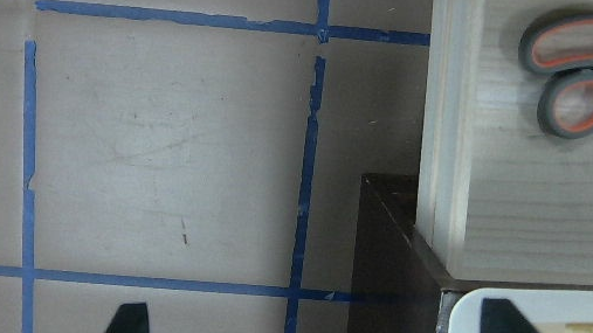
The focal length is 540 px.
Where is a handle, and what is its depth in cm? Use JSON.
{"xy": [565, 42], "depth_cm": 34.2}
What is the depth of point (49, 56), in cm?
45.1
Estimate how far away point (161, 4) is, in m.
0.444
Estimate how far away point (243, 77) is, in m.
0.456
